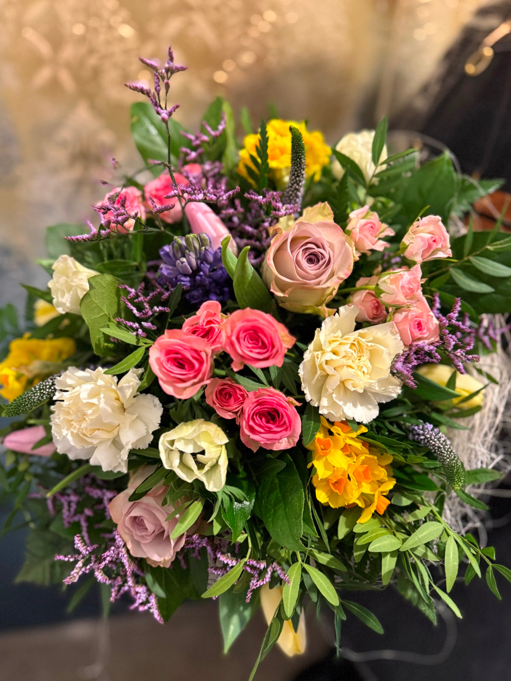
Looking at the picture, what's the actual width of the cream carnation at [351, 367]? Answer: 6.8 cm.
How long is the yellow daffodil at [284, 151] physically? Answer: 7.2 cm.
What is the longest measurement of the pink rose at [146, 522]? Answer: 6.0 cm.
